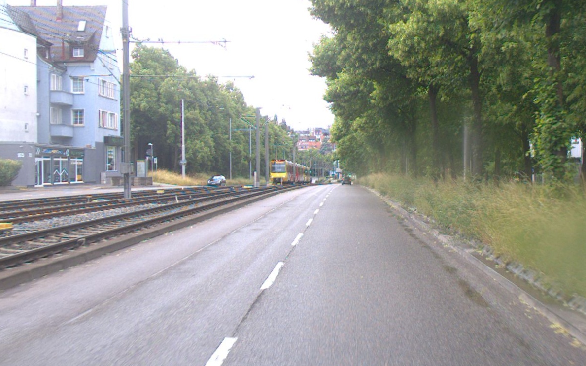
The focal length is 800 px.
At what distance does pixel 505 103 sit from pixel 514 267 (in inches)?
985

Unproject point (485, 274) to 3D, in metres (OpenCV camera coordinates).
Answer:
(2.78, 1.26, 11.30)

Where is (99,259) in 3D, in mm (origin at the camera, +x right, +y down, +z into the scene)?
(-3090, 1162, 13125)

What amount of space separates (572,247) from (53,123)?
74394 millimetres

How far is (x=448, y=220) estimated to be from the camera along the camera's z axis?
18.6m

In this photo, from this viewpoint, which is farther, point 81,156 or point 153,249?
point 81,156

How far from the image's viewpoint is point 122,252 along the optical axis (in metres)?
14.1

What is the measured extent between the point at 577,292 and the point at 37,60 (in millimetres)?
71952

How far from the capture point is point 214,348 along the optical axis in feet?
22.3

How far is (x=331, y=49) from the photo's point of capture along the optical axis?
34.1 metres

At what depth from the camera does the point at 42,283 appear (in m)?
10.4

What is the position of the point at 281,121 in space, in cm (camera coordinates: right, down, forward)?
(-104, -562, 7644)

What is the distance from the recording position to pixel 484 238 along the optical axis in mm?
14437

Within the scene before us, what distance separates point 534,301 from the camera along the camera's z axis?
351 inches

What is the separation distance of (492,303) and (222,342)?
139 inches

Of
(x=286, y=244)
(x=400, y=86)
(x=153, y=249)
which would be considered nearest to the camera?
(x=153, y=249)

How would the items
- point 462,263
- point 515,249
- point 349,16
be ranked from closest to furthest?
1. point 515,249
2. point 462,263
3. point 349,16

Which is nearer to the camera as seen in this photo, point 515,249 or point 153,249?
point 515,249

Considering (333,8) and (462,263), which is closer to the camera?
(462,263)

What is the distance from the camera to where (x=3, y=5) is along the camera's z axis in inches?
3062

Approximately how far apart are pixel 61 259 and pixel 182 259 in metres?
1.98

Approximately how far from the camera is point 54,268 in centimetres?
1168

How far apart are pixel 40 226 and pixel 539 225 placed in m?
13.2
